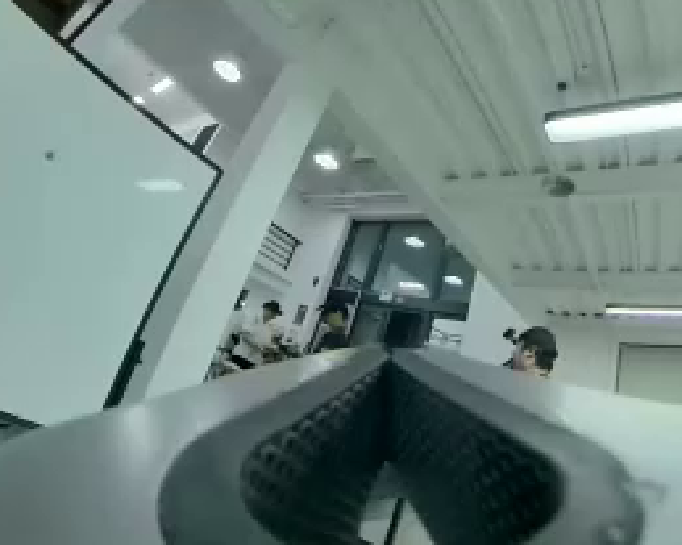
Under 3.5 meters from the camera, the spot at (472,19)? Yep
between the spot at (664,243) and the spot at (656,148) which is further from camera The spot at (664,243)
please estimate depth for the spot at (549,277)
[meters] Approximately 3.62 meters
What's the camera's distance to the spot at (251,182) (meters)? Approximately 1.67 meters
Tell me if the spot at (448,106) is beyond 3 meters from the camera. Nope
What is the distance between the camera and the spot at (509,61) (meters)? Approximately 1.55 meters
